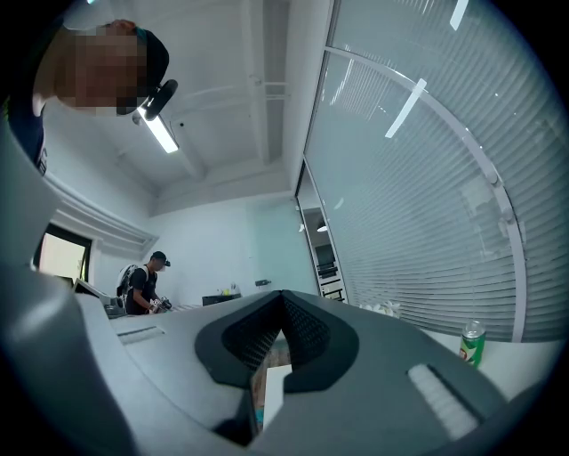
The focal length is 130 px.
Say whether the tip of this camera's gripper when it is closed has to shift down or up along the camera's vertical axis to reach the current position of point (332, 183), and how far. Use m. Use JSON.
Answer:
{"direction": "up", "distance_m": 0.372}

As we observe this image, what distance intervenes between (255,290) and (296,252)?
0.843 metres

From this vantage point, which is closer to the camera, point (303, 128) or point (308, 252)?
point (303, 128)

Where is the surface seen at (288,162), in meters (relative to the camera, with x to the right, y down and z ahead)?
(0.096, -1.132, 2.338)

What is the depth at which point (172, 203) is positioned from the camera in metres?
2.348

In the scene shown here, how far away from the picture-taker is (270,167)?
2.769m

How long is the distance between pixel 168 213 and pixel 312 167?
9.216ft

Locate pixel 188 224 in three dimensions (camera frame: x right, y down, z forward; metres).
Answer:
(-1.717, 0.015, 2.150)

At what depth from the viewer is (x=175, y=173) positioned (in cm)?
234.0

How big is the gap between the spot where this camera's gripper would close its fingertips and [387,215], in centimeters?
67.5

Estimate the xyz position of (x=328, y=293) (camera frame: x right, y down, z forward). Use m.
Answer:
(0.771, 1.183, 2.075)

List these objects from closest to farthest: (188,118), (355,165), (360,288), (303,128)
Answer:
(355,165) → (360,288) → (303,128) → (188,118)

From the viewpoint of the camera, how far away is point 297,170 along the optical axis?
1882 mm

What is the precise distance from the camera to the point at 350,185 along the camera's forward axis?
0.793 m

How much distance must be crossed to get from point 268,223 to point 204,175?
1.882 m

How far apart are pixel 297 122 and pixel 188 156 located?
1985 mm

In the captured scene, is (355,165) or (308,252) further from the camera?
(308,252)

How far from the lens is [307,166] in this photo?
1468mm

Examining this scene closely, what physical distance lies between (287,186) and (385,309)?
2484 mm

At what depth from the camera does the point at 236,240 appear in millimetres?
2081

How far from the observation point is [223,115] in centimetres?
173.1

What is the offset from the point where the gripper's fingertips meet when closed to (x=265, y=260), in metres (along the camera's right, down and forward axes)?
(-0.265, 0.500, 1.880)

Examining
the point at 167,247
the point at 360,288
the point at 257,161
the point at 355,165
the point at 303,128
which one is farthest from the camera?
the point at 257,161

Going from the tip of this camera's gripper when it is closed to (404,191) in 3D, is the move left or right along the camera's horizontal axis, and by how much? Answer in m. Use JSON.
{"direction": "right", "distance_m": 0.502}

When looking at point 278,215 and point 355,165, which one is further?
point 278,215

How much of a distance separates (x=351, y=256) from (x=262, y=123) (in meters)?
2.317

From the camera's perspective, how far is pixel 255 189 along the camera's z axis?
2.536 m
